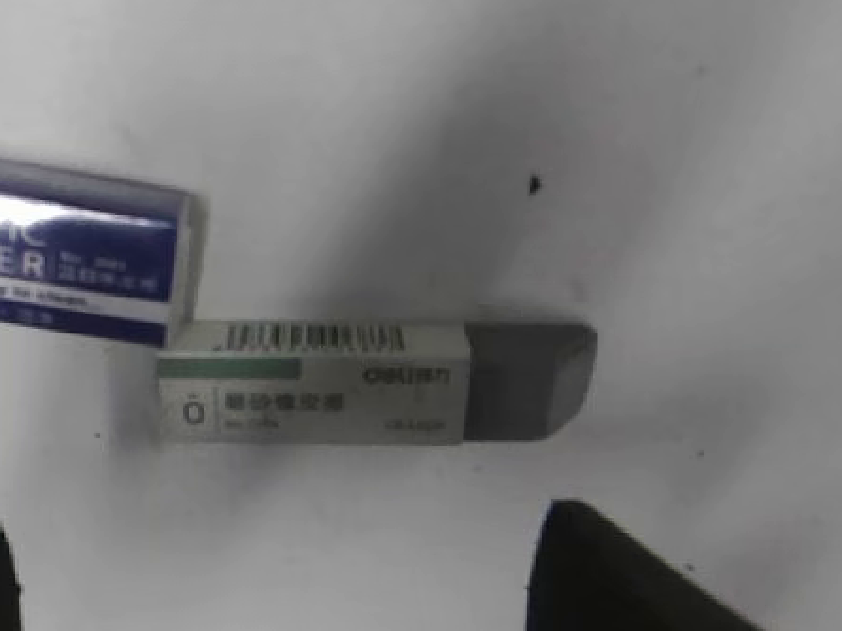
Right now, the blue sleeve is 5.8 cm from the gripper tips.
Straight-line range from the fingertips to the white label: 3.4 cm.
